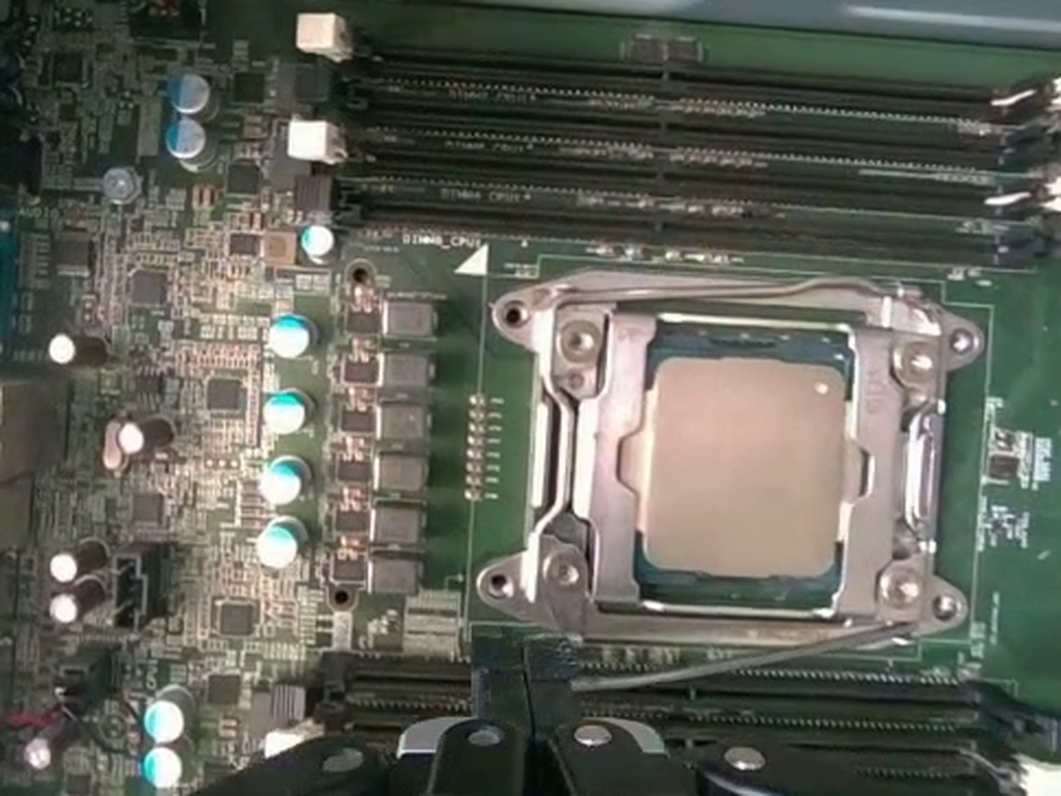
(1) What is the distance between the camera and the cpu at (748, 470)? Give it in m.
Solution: 0.176 m
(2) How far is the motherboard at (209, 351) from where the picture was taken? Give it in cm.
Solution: 18.1 cm
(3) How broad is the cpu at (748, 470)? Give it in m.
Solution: 0.045 m
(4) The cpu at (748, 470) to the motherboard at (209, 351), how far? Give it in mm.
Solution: 114 mm
